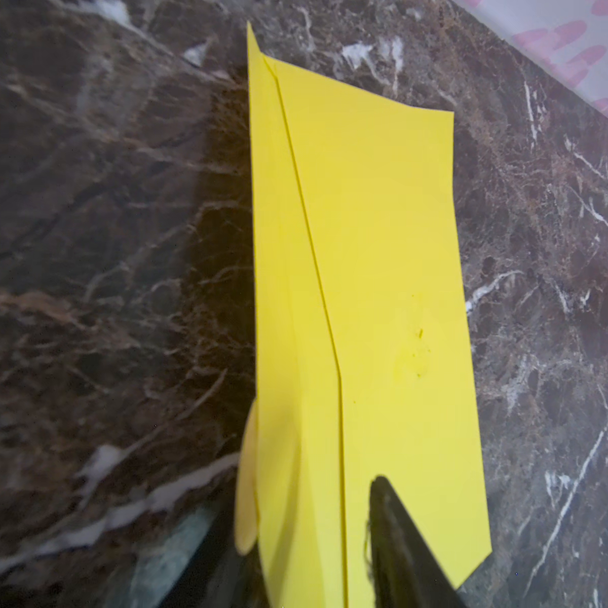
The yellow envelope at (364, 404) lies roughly 4.5 centimeters from the fingertips.
